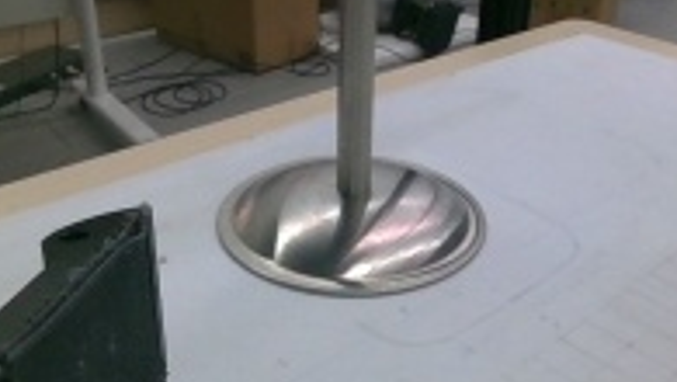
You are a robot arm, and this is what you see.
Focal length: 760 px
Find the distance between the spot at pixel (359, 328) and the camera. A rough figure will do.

0.34m

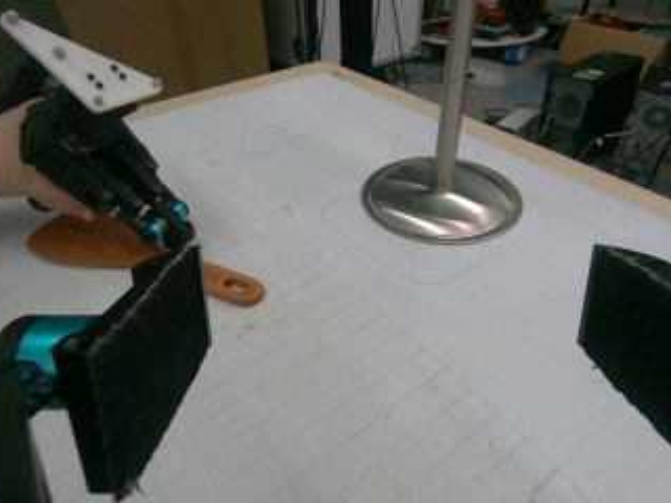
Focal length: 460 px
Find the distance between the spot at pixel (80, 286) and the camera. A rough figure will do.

0.36m

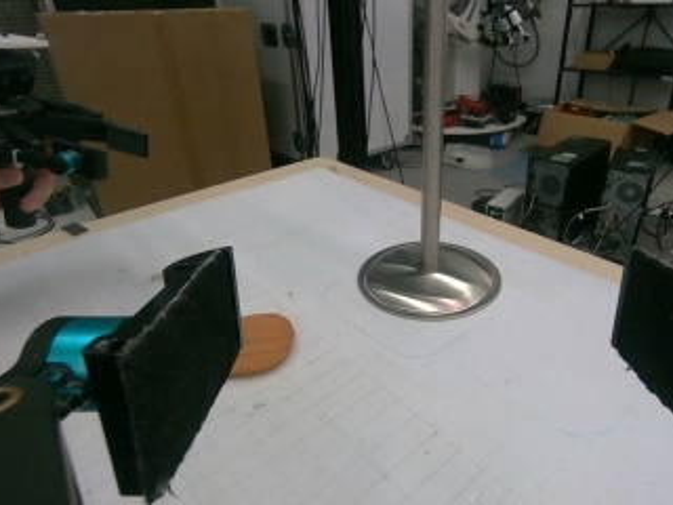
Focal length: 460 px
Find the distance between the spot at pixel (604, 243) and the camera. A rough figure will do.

1.68m

